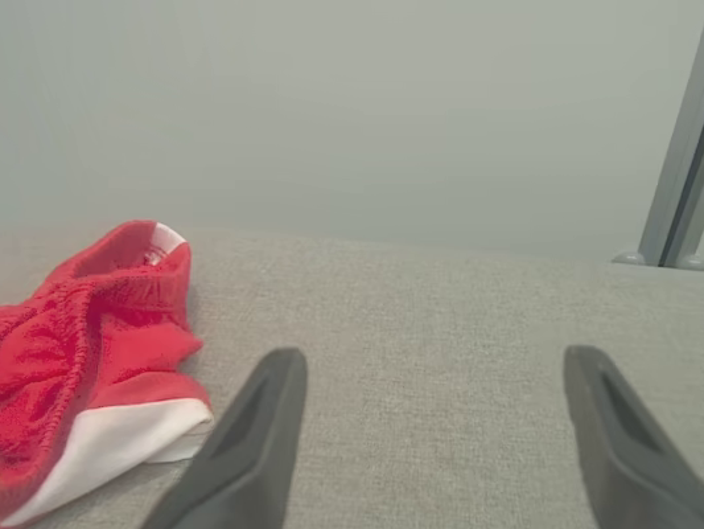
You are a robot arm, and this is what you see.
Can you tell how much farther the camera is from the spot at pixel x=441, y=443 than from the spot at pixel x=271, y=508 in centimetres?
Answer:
~15.7 centimeters
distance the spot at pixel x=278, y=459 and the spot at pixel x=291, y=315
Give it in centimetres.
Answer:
~24.0 centimeters
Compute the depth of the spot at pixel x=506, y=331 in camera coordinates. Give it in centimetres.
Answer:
~30.9 centimeters
